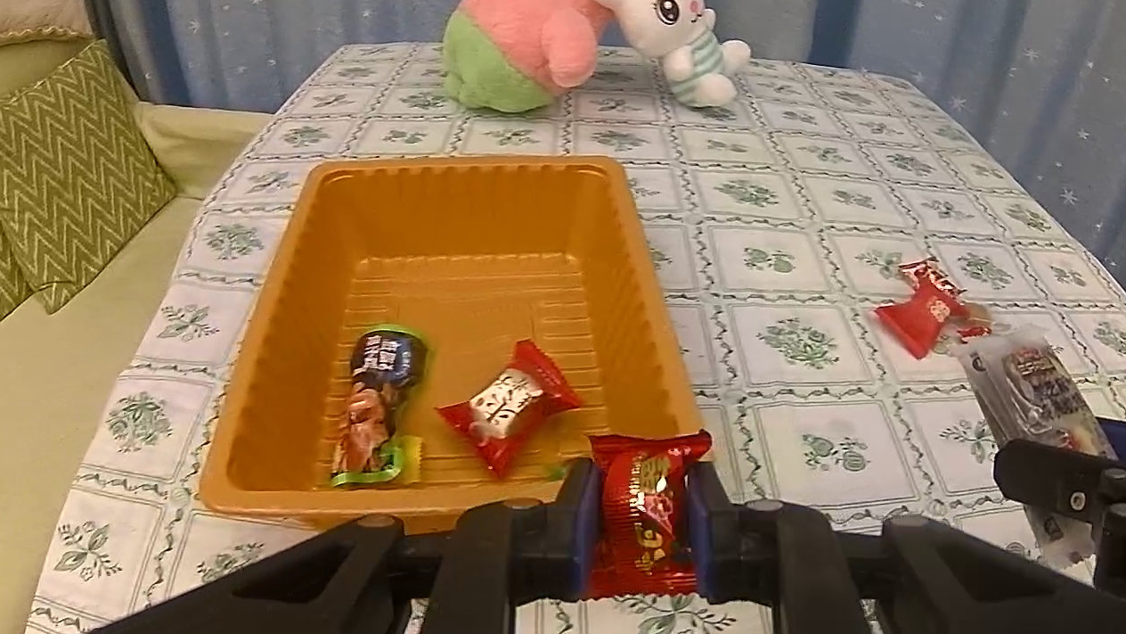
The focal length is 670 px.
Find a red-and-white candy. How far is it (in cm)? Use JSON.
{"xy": [509, 406], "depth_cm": 31.8}
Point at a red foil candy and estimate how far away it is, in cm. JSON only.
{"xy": [648, 508], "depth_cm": 13.1}
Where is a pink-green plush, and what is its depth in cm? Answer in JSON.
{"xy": [532, 27], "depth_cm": 55.8}
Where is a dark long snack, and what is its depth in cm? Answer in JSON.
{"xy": [380, 406], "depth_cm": 30.9}
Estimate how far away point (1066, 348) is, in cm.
44.7
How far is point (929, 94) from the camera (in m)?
0.92
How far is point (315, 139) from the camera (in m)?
0.56
